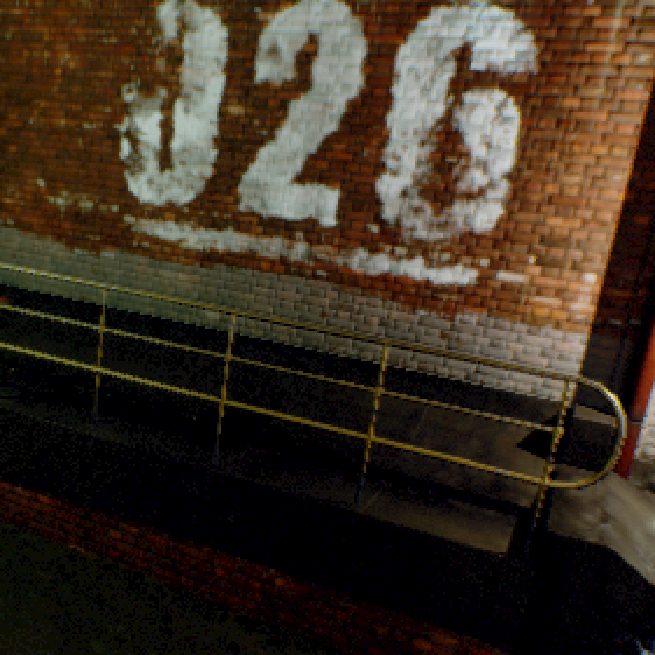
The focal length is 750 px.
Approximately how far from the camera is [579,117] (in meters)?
7.12

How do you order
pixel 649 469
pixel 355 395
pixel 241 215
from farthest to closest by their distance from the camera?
1. pixel 241 215
2. pixel 355 395
3. pixel 649 469

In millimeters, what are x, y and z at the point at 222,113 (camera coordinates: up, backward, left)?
(2268, -8176, 1177)

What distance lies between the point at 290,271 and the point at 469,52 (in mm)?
2647

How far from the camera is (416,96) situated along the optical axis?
753 cm

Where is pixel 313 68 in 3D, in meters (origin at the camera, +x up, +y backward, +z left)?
(2.56, -7.82, 0.20)

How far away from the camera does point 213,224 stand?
27.3 ft

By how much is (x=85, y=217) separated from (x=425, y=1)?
440 centimetres

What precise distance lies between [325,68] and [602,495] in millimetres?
4771

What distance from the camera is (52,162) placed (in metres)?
8.95

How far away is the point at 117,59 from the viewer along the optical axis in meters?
8.52

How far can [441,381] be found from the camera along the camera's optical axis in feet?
24.9

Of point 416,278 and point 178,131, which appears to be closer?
point 416,278

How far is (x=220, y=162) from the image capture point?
8241 millimetres

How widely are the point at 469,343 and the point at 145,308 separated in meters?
3.73

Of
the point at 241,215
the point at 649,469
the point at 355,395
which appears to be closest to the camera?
the point at 649,469

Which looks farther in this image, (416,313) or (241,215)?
(241,215)

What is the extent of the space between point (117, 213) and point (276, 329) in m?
2.41

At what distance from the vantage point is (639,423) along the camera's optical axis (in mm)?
6913

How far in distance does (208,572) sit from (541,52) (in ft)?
17.8

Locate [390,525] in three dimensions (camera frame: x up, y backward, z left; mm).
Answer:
(-1494, -5560, -442)

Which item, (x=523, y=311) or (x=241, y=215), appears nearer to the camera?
(x=523, y=311)

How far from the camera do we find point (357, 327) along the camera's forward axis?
26.0ft
